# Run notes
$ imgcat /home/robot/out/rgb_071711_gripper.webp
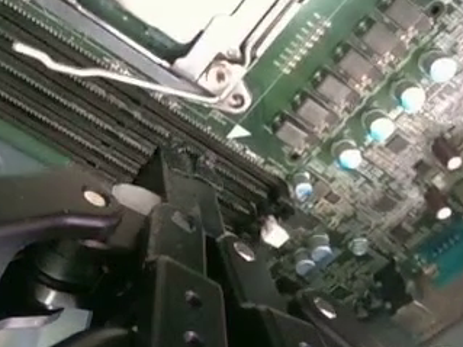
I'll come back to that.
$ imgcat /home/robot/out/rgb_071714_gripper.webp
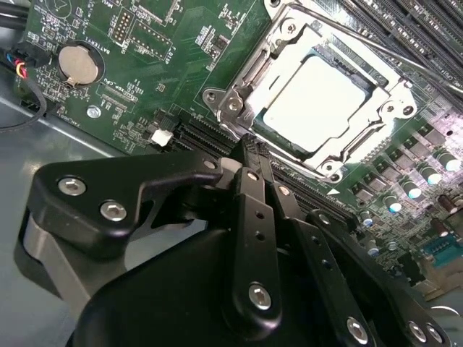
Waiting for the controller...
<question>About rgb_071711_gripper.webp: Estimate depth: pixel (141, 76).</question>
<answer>Approximately 8 inches.</answer>
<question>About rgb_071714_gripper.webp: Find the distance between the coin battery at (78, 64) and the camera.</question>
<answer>6 inches from the camera.</answer>
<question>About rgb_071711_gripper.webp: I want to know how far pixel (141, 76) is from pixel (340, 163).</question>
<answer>About 3 inches, straight-line.</answer>
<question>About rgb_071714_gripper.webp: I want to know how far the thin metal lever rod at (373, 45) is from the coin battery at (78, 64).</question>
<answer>Roughly 6 inches in a straight line.</answer>
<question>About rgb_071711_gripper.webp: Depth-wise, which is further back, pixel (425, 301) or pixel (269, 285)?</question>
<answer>Pixel (425, 301), it's more distant.</answer>
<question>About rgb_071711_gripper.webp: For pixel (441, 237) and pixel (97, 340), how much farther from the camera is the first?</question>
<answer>Something like 6 inches.</answer>
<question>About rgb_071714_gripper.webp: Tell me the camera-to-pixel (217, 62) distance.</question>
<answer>Approximately 6 inches.</answer>
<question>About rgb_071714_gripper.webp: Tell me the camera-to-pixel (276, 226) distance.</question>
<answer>About 4 inches from the camera.</answer>
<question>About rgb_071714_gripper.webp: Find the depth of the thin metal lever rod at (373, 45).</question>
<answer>About 5 inches from the camera.</answer>
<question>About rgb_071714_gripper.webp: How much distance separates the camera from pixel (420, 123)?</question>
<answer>Estimated at 6 inches.</answer>
